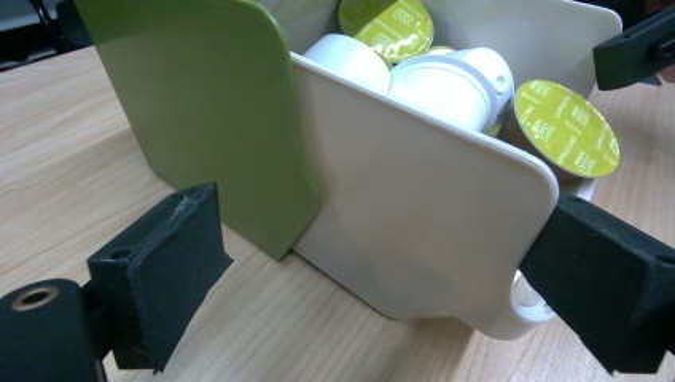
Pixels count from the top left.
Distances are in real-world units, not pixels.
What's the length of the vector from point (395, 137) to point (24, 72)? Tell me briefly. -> It's about 415 millimetres.
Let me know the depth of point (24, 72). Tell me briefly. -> 332 millimetres from the camera.
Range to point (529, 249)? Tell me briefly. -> Looks like 82 millimetres.
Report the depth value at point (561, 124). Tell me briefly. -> 145 millimetres from the camera.
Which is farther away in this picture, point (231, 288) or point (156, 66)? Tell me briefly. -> It's point (231, 288).
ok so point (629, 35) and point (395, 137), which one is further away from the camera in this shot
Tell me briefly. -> Point (629, 35) is the farther one.
